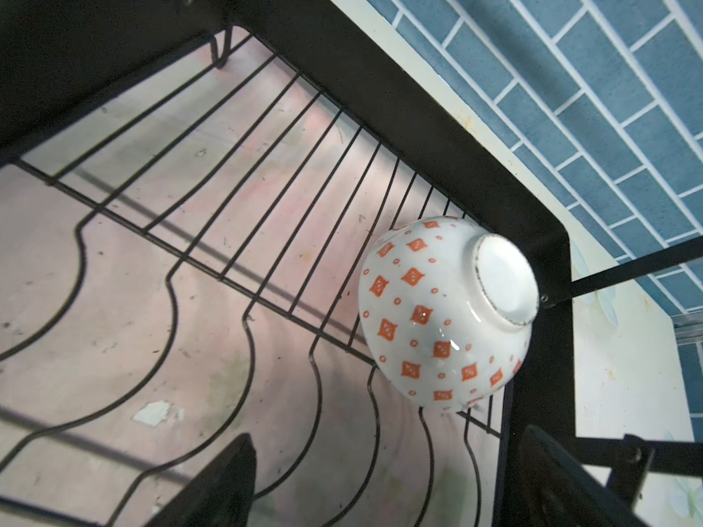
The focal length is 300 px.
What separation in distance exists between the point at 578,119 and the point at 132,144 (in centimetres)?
44.4

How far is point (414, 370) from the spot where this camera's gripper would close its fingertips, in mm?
64

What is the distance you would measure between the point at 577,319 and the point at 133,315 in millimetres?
395

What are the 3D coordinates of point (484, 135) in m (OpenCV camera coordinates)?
(0.168, -0.149, 0.360)

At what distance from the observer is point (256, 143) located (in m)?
0.208

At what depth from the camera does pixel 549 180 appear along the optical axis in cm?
40.8

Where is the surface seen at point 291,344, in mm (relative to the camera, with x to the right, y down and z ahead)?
(-32, 44, 172)

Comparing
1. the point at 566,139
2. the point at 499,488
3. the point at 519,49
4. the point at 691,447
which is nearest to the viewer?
the point at 691,447

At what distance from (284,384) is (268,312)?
0.038 meters

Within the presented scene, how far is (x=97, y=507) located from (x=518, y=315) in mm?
195

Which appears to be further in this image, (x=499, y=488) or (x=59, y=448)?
(x=499, y=488)

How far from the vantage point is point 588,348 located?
0.980 ft

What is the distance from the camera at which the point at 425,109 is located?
20.2 cm

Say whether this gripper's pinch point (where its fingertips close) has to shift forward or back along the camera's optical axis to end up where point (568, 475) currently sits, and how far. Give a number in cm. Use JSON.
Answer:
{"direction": "back", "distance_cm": 2.6}

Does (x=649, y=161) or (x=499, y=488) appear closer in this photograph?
(x=499, y=488)

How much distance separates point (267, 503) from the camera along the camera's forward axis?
141 mm

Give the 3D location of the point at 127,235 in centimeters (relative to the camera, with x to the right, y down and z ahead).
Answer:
(-10.8, -1.2, 15.9)

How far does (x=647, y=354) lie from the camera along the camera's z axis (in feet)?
1.162

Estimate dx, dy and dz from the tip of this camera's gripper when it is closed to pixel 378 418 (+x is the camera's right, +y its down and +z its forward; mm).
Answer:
(7, 34, 85)

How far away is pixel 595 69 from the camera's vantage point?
307 mm

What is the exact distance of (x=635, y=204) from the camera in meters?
0.373

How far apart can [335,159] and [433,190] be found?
9.1 cm

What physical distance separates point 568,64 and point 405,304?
35.7 cm

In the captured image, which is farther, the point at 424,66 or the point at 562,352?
the point at 424,66

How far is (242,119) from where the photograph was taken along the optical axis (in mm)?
211

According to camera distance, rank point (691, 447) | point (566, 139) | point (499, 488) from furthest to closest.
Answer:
point (566, 139) > point (499, 488) > point (691, 447)

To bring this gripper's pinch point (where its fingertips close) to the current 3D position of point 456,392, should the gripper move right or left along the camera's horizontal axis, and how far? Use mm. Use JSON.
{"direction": "right", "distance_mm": 47}
